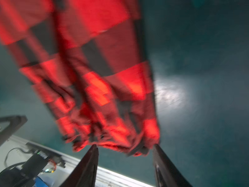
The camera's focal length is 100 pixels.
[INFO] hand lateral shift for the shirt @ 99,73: 3 centimeters to the left
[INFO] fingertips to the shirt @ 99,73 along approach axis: 8 centimeters
